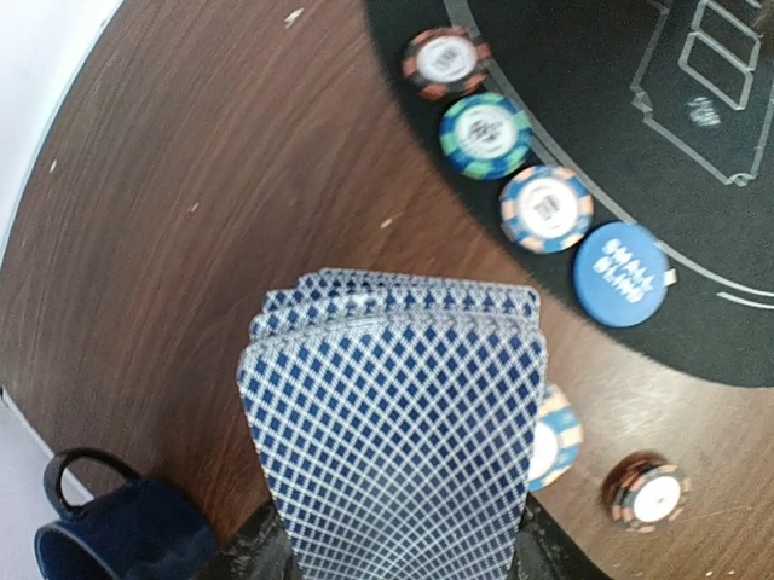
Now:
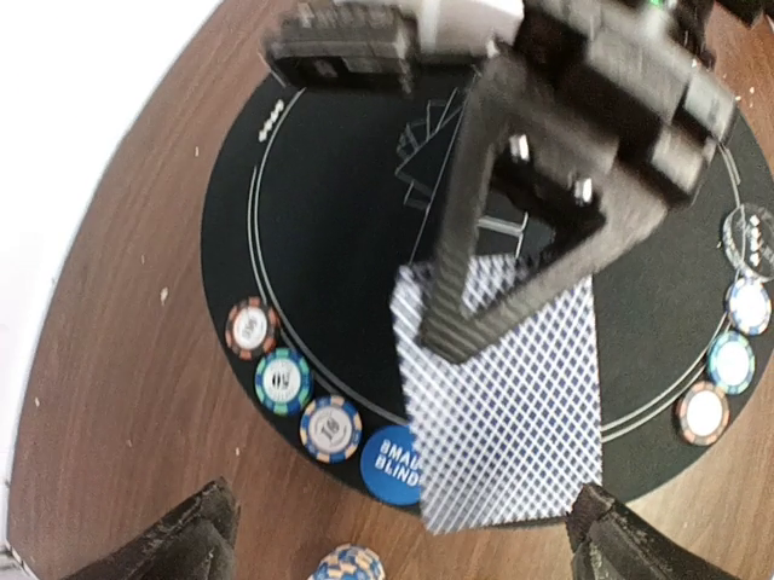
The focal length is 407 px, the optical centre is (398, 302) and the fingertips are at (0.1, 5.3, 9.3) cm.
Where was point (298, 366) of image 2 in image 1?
[515, 118]
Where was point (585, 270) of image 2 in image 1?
out of view
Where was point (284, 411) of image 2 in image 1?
[484, 171]
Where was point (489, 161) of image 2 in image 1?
out of view
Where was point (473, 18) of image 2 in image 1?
out of view
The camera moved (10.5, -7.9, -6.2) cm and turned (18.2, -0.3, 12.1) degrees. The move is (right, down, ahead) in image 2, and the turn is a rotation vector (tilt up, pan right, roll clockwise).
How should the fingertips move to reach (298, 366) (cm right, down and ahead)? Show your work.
Match in image 1: (515, 118)
Lens distortion: large, but it mostly cancels out here
Without the rotation = (515, 118) rotated by (-18.2, 0.3, -12.1) degrees = (482, 239)
Disparity in x = 482 - 298 = 184 px
Pixels from centre = 482 - 398 = 84 px
Depth = (focal length × move right - pixels from centre × move ahead) / disparity = (407 × 10.5 - 84 × (-6.2)) / 184 = (4273.5 - (-520.8)) / 184 = 4794.3 / 184 = 26.1 cm
Right of the camera ≈ -6.6 cm
Down from the camera ≈ 4.2 cm
Offset = (right, down, depth) - fingertips = (-6.6, 4.2, 26.1) - (0.1, 5.3, 9.3) = (-6.7, -1.1, 16.8) cm
Would closing now pinch that exact spot? no
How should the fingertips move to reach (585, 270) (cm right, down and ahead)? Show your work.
Match in image 1: out of view, so can't triangulate
Estimated depth ≈ 10.9 cm
Right of the camera ≈ 5.4 cm
Down from the camera ≈ -0.9 cm
Offset = (right, down, depth) - fingertips = (5.4, -0.9, 10.9) - (0.1, 5.3, 9.3) = (5.3, -6.2, 1.6) cm
Would closing now pinch that exact spot? no
